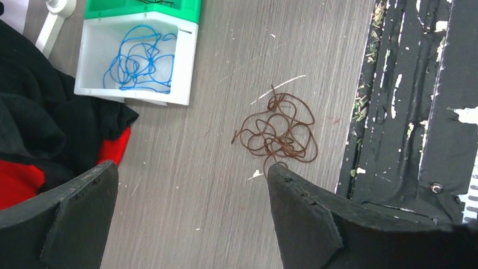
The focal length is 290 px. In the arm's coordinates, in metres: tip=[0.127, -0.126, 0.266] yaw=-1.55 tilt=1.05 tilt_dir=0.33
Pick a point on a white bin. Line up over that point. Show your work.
White bin: at (104, 31)
Where the gripper would land: (285, 164)
Offset right in the picture ≈ -0.267 m
Offset up in the picture ≈ 0.212 m
Picture right, in the arm's axes = (cos(yaw), sin(yaw)) = (cos(-1.55), sin(-1.55)) = (0.021, -1.000)
Picture up, in the arm's axes = (-sin(yaw), cos(yaw)) = (1.000, 0.021)
Move = offset right × picture right + offset up × picture up = -0.267 × (0.021, -1.000) + 0.212 × (1.000, 0.021) = (0.206, 0.271) m
New position = tip + move = (0.127, -0.126) + (0.206, 0.271) = (0.333, 0.145) m
Distance to move = √(0.206² + 0.271²) = 0.340 m
Already lined up (within 0.02 m)? 0.340 ≥ 0.02, so no
